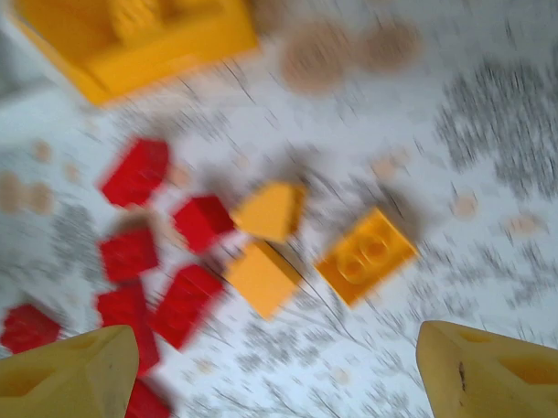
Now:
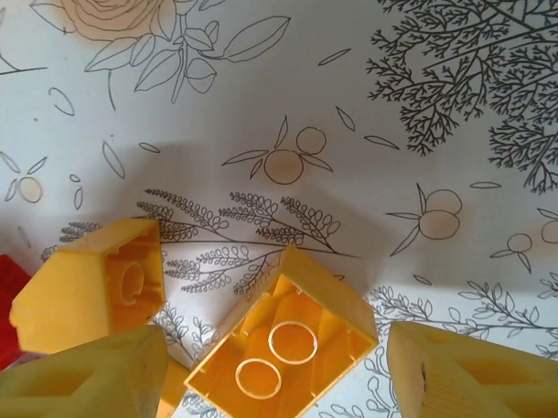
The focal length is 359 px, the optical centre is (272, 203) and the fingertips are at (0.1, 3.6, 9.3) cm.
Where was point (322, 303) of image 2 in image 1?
[396, 230]
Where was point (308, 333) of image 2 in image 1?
[386, 248]
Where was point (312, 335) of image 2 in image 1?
[387, 249]
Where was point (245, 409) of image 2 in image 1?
[339, 286]
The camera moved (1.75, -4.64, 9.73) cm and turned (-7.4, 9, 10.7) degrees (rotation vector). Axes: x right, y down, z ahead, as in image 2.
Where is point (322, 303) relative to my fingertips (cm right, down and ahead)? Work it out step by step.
Same point in image 1: (396, 230)
Lens distortion: small
Corrected for the turn = (396, 230) rotated by (7.4, -9, -10.7) degrees = (335, 166)
Parallax in y = 166 - 303 = -137 px
Pixels from centre = 166 - 203 = -37 px
Depth = (focal length * move down - pixels from centre * move ahead) / parallax = (359 * (-4.64) - (-37) * 9.73) / (-137) = (-1665.76 - (-360.01)) / (-137) = -1305.75 / (-137) = 9.5 cm
Right of the camera = (x - centre x) * depth / focal length = (322 - 272) * 9.5 / 359 = 1.3 cm
Down from the camera = (y - centre y) * depth / focal length = (303 - 203) * 9.5 / 359 = 2.6 cm
Offset = (right, down, depth) - fingertips = (1.3, 2.6, 9.5) - (0.1, 3.6, 9.3) = (1.2, -1.0, 0.2) cm
Between the fingers? maybe
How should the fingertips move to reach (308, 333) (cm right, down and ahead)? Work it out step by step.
Same point in image 1: (386, 248)
Lens distortion: small
Corrected for the turn = (386, 248) rotated by (7.4, -9, -10.7) degrees = (328, 185)
Parallax in y = 185 - 333 = -148 px
Pixels from centre = 185 - 203 = -18 px
Depth = (focal length * move down - pixels from centre * move ahead) / parallax = (359 * (-4.64) - (-18) * 9.73) / (-148) = (-1665.76 - (-175.14)) / (-148) = -1490.62 / (-148) = 10.1 cm
Right of the camera = (x - centre x) * depth / focal length = (308 - 272) * 10.1 / 359 = 1.0 cm
Down from the camera = (y - centre y) * depth / focal length = (333 - 203) * 10.1 / 359 = 3.7 cm
Offset = (right, down, depth) - fingertips = (1.0, 3.7, 10.1) - (0.1, 3.6, 9.3) = (0.9, 0.1, 0.8) cm
Between the fingers? maybe
